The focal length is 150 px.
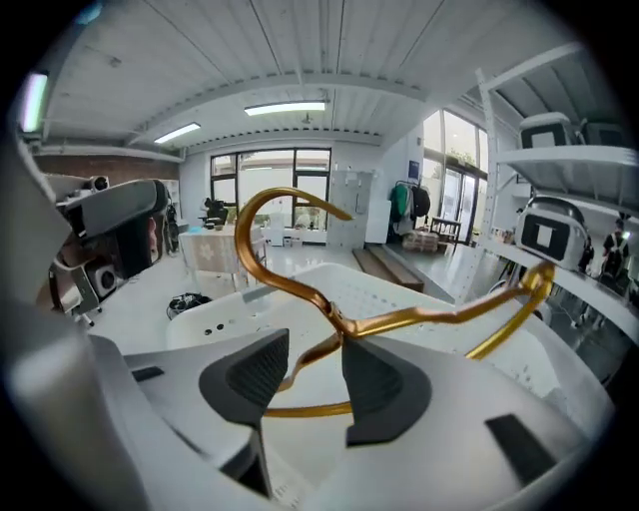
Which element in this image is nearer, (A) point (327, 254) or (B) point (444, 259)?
(B) point (444, 259)

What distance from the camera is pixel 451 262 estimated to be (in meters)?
2.076

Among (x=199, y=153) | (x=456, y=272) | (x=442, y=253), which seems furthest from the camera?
(x=199, y=153)

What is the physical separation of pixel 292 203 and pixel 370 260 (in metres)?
2.378

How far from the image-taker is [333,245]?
3.405 m

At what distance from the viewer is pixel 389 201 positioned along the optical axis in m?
2.921

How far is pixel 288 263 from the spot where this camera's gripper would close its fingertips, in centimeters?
266.1

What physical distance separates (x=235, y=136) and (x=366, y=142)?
10.310 feet

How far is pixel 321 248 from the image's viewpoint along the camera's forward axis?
11.573ft

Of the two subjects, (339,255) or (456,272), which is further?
(339,255)

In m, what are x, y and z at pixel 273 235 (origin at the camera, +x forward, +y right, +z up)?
(3.595, -1.140, 0.497)

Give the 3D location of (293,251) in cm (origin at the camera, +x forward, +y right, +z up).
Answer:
(331.6, -58.9, 9.5)

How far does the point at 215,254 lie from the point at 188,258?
0.437m

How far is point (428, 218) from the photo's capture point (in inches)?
129.91

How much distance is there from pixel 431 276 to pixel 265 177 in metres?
4.049

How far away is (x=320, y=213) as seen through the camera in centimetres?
371.6

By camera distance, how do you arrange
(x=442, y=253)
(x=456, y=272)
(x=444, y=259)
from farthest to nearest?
(x=442, y=253)
(x=444, y=259)
(x=456, y=272)

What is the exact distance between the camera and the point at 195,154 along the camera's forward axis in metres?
3.043

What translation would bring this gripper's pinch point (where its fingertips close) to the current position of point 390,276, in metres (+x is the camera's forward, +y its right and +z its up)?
(1.851, 0.991, -0.247)

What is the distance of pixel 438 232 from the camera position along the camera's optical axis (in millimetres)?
2719

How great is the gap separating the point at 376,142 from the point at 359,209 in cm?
162.9

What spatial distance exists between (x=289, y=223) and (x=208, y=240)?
2620 millimetres

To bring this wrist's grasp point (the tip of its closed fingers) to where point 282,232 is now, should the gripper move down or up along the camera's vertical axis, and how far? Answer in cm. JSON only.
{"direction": "up", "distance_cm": 61.6}

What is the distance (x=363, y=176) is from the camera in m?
2.835

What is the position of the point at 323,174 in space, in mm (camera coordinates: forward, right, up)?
(3382, 108, 1960)

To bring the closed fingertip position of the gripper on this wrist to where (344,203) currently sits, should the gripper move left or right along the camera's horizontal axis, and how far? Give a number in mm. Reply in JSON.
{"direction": "right", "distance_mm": 543}
